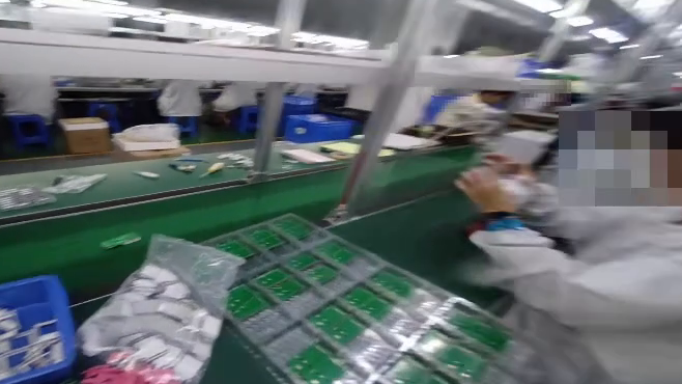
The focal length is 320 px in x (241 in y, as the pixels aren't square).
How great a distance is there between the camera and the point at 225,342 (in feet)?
1.536

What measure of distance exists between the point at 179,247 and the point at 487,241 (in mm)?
622

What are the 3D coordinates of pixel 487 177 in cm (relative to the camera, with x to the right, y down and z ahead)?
(29.9, -4.4, 89.7)

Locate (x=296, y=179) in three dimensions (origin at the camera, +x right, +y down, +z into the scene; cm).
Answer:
(-16.1, -6.4, 125.7)

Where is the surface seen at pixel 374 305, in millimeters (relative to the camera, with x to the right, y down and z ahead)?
(52, 265, 636)

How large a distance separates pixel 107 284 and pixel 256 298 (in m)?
0.283

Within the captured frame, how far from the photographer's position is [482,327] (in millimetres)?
659

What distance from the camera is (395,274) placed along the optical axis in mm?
731

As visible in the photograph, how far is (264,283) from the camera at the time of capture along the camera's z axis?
587 mm

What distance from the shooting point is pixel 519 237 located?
83.0 cm

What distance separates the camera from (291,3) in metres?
0.814

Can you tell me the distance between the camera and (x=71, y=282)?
1.515 feet

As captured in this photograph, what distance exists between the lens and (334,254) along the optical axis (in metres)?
0.738

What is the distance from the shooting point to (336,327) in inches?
21.51
